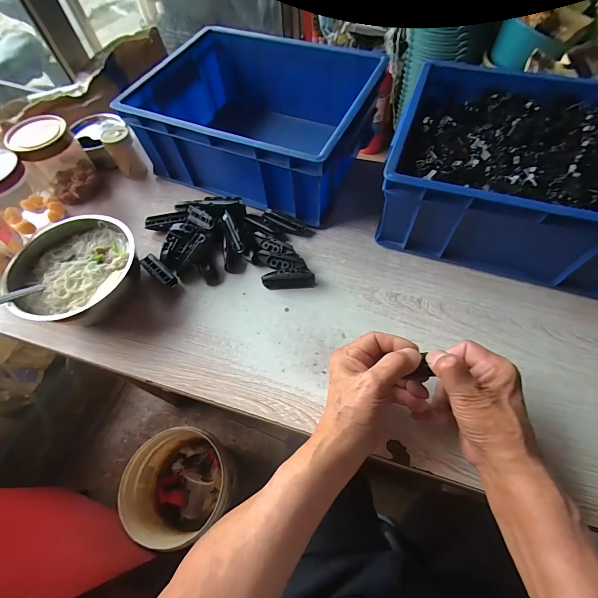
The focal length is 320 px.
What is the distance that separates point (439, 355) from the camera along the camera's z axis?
0.295m

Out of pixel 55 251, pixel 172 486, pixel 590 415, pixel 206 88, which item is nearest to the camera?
pixel 590 415

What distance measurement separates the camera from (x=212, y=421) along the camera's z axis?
42.40 inches

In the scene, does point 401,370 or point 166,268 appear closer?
point 401,370

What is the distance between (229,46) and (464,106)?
425mm

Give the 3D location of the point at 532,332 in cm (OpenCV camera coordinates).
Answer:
(28.6, 4.1, 38.8)

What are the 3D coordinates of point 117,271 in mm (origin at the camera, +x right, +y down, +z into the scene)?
(-238, -36, 415)

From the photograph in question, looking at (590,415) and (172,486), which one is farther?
(172,486)

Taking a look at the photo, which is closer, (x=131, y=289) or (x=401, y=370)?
(x=401, y=370)

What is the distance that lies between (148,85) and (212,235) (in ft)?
0.877

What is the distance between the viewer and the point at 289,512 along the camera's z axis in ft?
0.906

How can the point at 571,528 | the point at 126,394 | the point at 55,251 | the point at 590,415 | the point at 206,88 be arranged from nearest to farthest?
the point at 571,528
the point at 590,415
the point at 55,251
the point at 206,88
the point at 126,394

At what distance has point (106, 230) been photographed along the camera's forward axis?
44.5 centimetres

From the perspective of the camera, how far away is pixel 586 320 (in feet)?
1.311

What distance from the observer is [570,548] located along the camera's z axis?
22.5cm

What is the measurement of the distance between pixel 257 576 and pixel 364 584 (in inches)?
7.16

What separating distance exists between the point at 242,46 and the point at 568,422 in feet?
2.452

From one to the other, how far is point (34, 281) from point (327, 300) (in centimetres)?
39.1

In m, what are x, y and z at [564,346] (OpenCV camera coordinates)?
(0.312, 0.056, 0.372)

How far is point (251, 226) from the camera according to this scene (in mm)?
474

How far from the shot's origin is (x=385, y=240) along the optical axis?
0.461 m

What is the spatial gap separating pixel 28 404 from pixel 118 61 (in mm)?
1074

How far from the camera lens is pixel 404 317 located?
410mm
